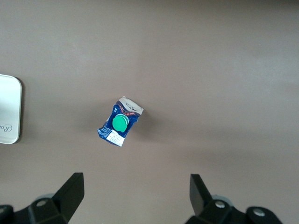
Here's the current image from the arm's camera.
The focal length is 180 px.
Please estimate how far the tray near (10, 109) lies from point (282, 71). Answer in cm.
About 84.8cm

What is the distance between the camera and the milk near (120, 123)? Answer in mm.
About 370mm

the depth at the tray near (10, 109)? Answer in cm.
About 56.5cm

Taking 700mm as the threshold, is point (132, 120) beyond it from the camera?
No

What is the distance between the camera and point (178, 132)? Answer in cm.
About 57.3cm

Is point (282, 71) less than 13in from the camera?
No

